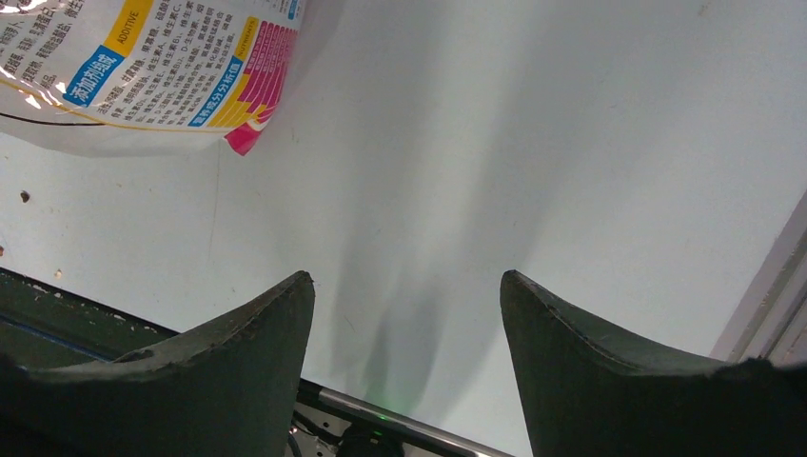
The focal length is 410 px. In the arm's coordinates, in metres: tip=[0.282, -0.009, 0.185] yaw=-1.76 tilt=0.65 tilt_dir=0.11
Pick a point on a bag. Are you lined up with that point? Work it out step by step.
Bag: at (138, 76)
Spot straight below the gripper: (459, 192)
Error right in the image ≈ -0.126 m
Error up in the image ≈ 0.077 m
Image right, in the arm's axes = (cos(yaw), sin(yaw)) = (cos(-1.76), sin(-1.76)) = (-0.188, -0.982)
Image up, in the arm's axes = (-sin(yaw), cos(yaw)) = (0.982, -0.188)
Move = error right × image right + error up × image up = -0.126 × (-0.188, -0.982) + 0.077 × (0.982, -0.188) = (0.099, 0.109) m
Goal = tip + move = (0.282, -0.009) + (0.099, 0.109) = (0.381, 0.100) m
Length of the move = √(0.099² + 0.109²) = 0.147 m
Lined up (within 0.02 m)? 0.147 ≥ 0.02, so no
